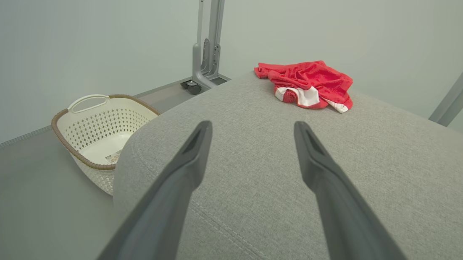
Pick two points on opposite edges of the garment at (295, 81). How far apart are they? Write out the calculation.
Real span ≈ 19.6 cm
Edge pixels: (257, 76), (348, 89)
Apparent span = √((348 − 257)² + (89 − 76)²) = 92 px
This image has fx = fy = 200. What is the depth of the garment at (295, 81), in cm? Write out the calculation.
Distance = focal length × real span / apparent span = 200 × 19.6 / 92 = 42.6 cm
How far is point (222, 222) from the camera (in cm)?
21.1
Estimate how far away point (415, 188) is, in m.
0.260
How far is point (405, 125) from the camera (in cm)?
39.5
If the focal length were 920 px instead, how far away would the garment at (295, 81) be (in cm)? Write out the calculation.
Distance = focal length × real span / apparent span = 920 × 19.6 / 92 = 196.0 cm
